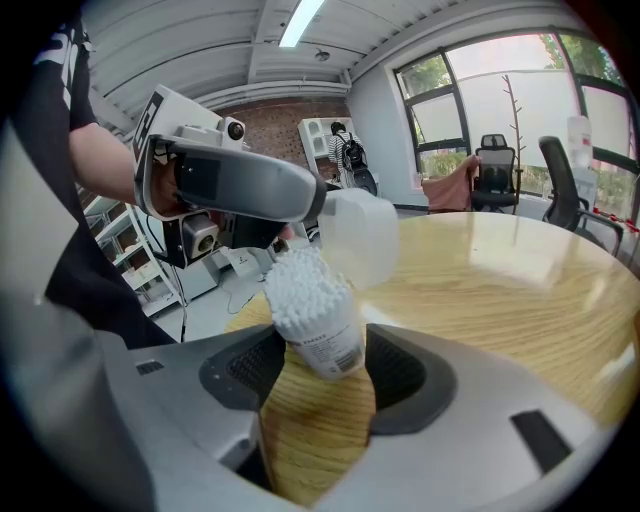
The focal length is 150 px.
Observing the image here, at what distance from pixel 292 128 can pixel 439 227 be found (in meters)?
3.043

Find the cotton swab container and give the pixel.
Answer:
(328, 345)

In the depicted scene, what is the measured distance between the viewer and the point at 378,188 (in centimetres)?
292.1

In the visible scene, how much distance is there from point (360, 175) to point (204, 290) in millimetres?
2756

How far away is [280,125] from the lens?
6.973 feet

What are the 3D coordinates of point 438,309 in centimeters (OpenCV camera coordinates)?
(10.3, 5.4, 11.2)

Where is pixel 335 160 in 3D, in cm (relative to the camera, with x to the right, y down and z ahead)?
(15.6, -133.1, 202.0)

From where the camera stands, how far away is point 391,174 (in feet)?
8.649

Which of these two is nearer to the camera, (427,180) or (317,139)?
(427,180)

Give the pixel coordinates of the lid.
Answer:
[362, 238]

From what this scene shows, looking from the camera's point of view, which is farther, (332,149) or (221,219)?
(332,149)

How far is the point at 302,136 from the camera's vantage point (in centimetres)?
224.7

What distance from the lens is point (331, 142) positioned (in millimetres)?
1878

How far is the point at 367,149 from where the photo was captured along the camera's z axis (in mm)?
2771

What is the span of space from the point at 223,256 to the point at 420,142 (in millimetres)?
3986

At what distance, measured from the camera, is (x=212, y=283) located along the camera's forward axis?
1.784 metres

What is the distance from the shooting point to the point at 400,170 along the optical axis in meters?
2.436

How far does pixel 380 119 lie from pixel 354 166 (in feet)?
4.668

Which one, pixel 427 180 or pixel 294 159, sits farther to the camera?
pixel 294 159
